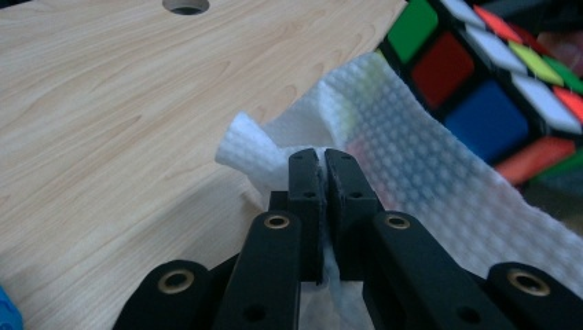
**Question:** Which is nearer to us in this shot, the spot at pixel x=191, y=117 or the spot at pixel x=36, y=294?
**Answer:** Should be the spot at pixel x=36, y=294.

**Question:** Distance from camera: which is greater, the spot at pixel x=322, y=211 or the spot at pixel x=48, y=54?
**Answer:** My answer is the spot at pixel x=48, y=54.

**Question:** Is the spot at pixel x=388, y=219 more remote from the camera than the spot at pixel x=167, y=87? Write 1 for yes and 0 for no.
**Answer:** 0

**Question:** What is the Euclidean distance between the spot at pixel x=36, y=294 and the spot at pixel x=388, y=219?
**Answer:** My estimate is 17.9 cm.

**Question:** Is the spot at pixel x=260, y=200 nearer than 9.2 cm to the camera or not? Write 1 for yes and 0 for no.
**Answer:** 0

